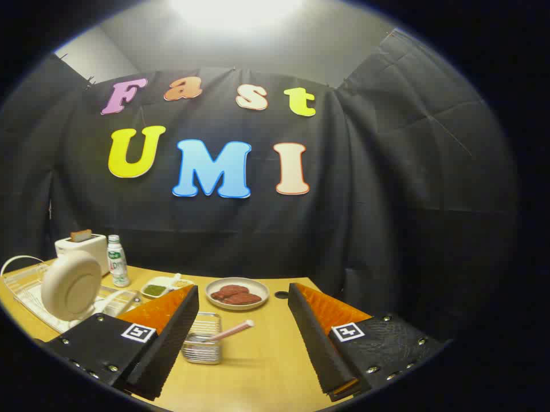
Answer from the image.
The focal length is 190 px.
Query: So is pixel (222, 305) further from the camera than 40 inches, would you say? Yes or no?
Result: no
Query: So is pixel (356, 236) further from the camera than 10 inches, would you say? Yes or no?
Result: yes
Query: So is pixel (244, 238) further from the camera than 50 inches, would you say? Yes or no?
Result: no
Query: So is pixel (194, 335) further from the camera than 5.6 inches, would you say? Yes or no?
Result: yes
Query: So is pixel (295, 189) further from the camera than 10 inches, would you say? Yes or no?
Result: yes
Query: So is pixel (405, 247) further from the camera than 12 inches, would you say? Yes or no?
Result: yes
